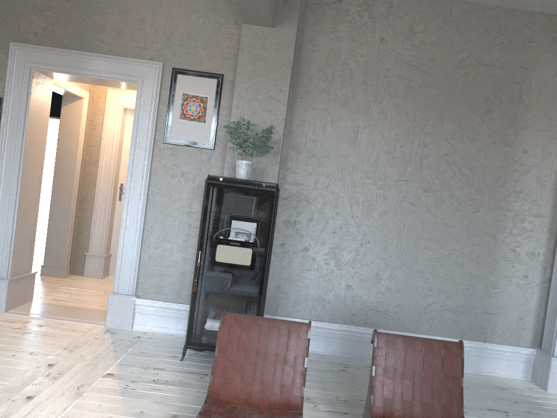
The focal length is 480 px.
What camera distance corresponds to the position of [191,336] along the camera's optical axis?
3747 millimetres

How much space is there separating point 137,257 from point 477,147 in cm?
321

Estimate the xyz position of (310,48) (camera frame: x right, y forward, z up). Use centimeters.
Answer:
(10, 430, 143)

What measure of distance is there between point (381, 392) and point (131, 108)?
4906 mm

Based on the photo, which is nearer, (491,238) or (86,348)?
(86,348)

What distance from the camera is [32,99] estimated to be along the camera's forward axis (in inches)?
170

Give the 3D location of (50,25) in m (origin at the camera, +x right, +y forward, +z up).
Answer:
(-2.20, 4.26, 1.62)

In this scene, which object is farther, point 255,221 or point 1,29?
point 1,29

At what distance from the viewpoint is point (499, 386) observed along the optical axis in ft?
13.5

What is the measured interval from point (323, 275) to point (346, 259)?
0.83 feet

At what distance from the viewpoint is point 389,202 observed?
4.35m

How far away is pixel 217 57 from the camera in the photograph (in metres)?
4.29

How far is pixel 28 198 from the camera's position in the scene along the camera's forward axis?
448 cm

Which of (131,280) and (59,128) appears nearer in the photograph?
(131,280)

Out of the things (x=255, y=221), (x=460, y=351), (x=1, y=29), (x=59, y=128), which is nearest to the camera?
(x=460, y=351)

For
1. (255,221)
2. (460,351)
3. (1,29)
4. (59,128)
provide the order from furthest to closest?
(59,128) > (1,29) > (255,221) > (460,351)

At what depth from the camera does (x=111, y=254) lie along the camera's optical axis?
247 inches

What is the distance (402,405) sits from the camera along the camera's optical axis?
8.36 feet

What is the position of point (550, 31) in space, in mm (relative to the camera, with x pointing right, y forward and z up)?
(2249, 4318, 1587)

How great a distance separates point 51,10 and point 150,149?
1499 mm

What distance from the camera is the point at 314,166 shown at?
4333 millimetres

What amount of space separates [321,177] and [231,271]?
3.98ft

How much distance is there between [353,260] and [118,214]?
3.47 meters
